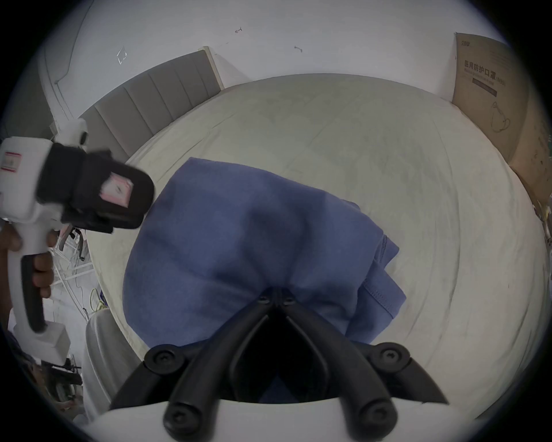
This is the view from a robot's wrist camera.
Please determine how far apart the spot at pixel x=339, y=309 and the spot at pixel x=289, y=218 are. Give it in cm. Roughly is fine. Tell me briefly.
Roughly 7 cm.
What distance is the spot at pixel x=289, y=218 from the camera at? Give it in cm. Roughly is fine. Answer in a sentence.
The depth is 12 cm.
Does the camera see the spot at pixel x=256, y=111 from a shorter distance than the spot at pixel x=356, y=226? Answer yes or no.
no
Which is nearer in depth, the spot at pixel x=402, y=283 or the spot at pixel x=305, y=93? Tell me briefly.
The spot at pixel x=402, y=283, it seems.
